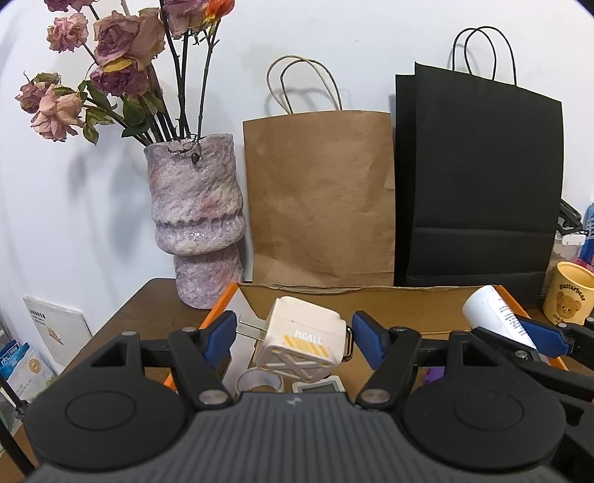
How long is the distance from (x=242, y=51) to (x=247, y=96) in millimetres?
79

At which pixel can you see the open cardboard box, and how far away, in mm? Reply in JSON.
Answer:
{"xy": [390, 308], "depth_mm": 305}

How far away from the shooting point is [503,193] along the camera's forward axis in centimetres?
27.6

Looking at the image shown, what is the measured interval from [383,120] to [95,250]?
631mm

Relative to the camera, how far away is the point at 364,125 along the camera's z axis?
321 millimetres

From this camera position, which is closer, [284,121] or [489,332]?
[489,332]

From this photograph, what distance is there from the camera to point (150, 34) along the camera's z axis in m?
0.18

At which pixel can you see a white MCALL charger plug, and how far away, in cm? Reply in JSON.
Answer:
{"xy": [301, 340], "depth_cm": 12.9}

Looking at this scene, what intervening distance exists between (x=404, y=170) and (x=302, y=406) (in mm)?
328

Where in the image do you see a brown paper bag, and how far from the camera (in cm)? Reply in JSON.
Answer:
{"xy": [319, 201], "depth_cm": 35.6}

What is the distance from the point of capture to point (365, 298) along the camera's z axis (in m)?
0.30

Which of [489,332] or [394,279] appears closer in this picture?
[489,332]

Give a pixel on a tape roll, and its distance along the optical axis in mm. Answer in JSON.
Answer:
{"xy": [258, 383], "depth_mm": 236}

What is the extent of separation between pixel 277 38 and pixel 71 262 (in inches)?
27.18

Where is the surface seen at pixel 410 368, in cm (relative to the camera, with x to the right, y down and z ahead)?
(3.4, 3.6, 7.2)

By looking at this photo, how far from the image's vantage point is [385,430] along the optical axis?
4.7 centimetres

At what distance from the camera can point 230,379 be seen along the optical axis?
23.8 cm

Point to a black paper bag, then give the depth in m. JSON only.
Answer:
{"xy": [479, 178], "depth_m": 0.277}

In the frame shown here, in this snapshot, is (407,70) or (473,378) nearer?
(473,378)

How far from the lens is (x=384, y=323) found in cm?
31.4

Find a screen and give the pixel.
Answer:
(317, 388)

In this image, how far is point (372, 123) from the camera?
0.32 metres

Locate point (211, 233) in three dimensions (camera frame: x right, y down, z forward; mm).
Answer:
(-106, -18, 336)
